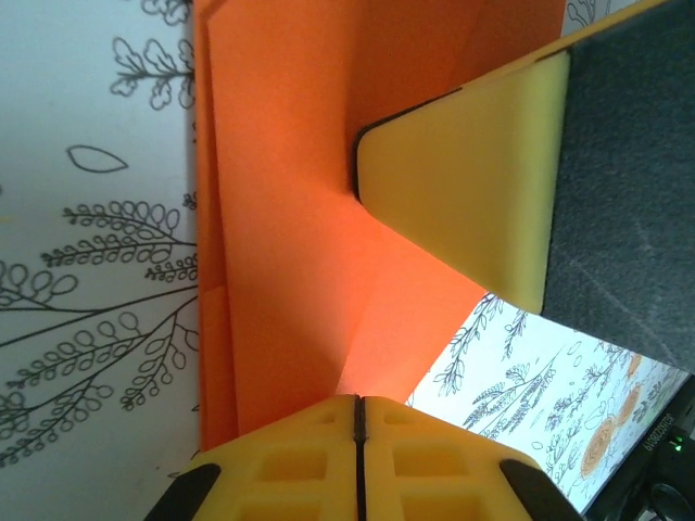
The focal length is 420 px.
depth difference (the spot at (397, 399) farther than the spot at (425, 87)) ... 2.4 cm.
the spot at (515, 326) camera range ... 14.4 cm.
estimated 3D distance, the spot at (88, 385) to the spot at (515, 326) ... 12.5 cm.
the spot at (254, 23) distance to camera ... 6.5 cm.
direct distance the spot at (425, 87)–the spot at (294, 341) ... 6.0 cm.
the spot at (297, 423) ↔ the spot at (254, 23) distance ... 6.8 cm.
